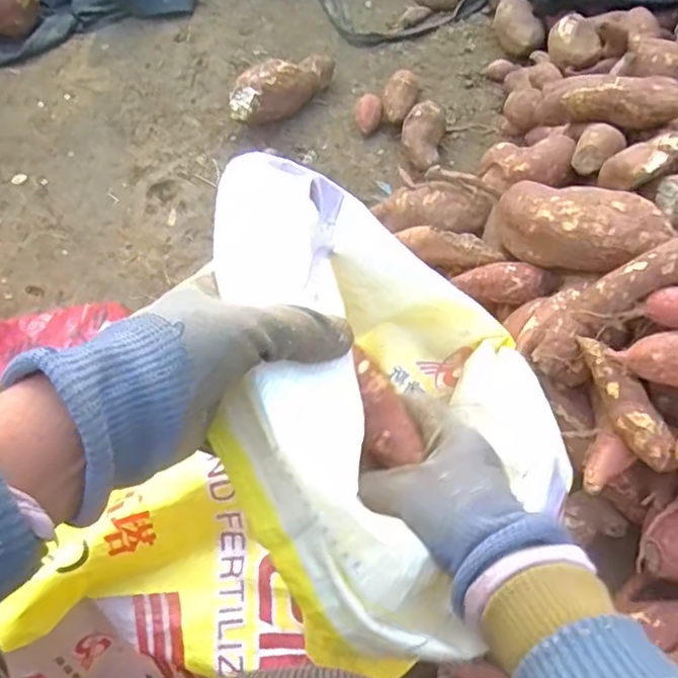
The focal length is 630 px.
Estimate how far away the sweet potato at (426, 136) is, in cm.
98.4
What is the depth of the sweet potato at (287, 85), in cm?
108.6
